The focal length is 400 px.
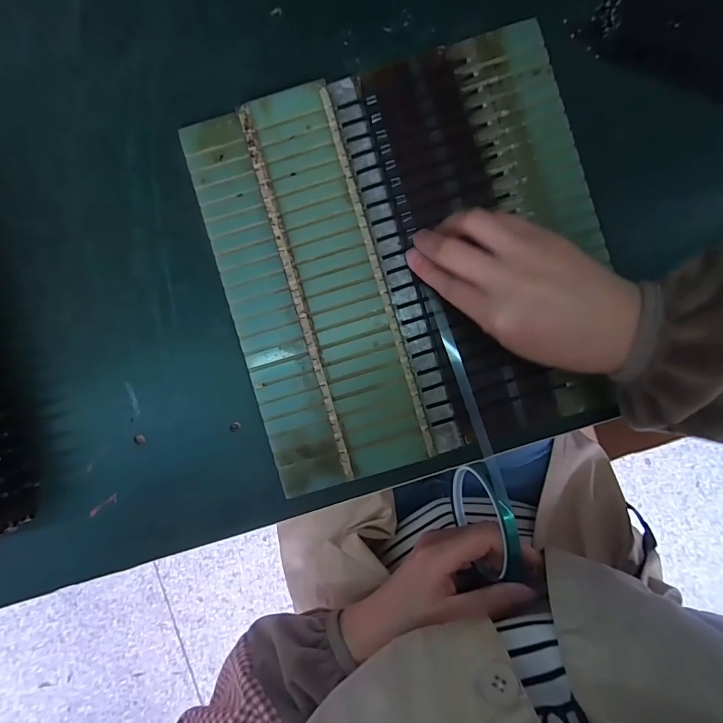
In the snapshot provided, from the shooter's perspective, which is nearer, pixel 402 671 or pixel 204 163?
pixel 402 671

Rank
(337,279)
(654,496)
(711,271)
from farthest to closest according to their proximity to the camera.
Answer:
(654,496)
(337,279)
(711,271)

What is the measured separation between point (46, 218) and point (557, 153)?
36.4 cm

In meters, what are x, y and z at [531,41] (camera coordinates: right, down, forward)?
(0.116, -0.219, 0.273)

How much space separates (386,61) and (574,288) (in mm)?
206

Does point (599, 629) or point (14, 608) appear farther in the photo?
point (14, 608)

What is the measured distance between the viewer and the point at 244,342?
28.4 cm

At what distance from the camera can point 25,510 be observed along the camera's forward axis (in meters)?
0.282

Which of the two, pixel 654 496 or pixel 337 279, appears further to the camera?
pixel 654 496

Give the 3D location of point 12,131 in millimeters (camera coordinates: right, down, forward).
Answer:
(-251, -166, 295)

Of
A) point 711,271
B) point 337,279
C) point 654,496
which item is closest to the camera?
point 711,271

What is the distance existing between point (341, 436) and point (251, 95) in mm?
247

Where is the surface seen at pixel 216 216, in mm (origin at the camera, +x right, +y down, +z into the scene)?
(-101, -102, 284)

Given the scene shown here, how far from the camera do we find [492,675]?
19.4 cm

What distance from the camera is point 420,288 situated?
27.6 cm

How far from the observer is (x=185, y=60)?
29.0cm

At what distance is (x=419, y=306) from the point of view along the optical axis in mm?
277

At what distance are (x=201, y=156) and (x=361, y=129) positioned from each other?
0.114 meters

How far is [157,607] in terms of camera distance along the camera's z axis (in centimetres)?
103.9

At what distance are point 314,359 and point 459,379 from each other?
0.100 m

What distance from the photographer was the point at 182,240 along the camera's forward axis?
0.287 meters

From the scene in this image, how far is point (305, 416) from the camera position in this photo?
280 millimetres

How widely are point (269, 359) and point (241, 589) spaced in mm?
991
